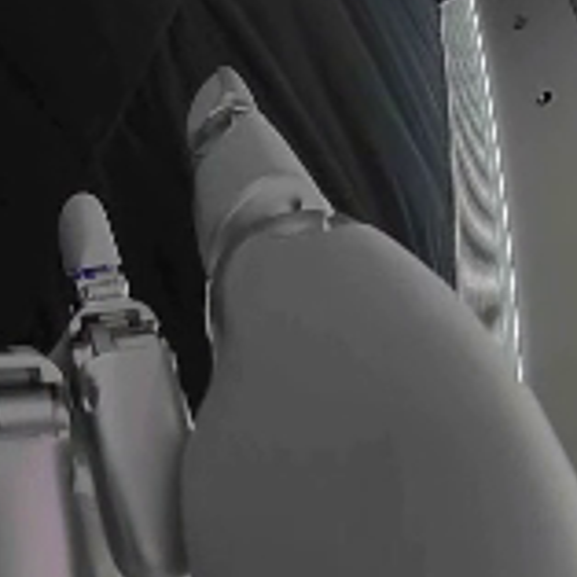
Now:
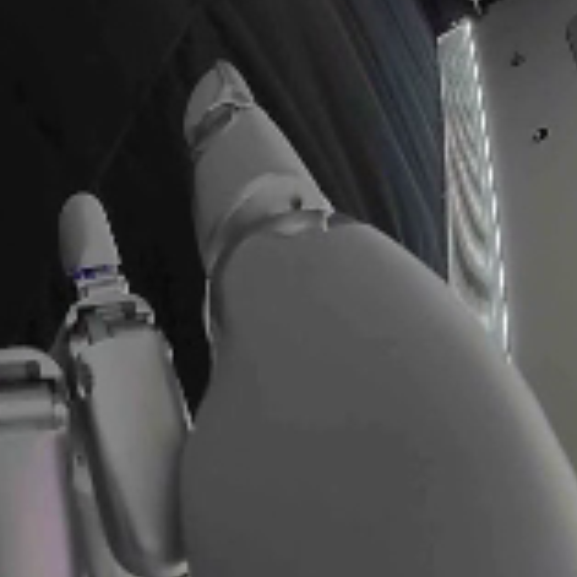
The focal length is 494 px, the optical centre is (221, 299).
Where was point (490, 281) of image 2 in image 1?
[497, 247]
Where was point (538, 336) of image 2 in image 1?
[546, 306]
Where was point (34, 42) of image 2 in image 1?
[30, 28]
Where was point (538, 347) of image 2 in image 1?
[545, 319]
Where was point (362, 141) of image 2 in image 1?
[363, 111]
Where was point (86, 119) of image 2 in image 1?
[83, 101]
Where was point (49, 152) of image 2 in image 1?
[48, 135]
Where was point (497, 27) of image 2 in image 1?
out of view
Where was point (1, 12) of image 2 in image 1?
out of view
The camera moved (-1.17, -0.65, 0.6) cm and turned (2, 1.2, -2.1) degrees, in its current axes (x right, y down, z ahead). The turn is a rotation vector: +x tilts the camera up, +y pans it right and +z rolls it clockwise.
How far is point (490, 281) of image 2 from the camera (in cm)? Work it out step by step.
Match in image 1: (497, 247)
Lens distortion: too large to triangulate
Depth by eye ≈ 167.4 cm
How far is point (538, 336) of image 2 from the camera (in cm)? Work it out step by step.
Match in image 1: (546, 306)
Lens distortion: too large to triangulate
Depth by eye ≈ 149.1 cm
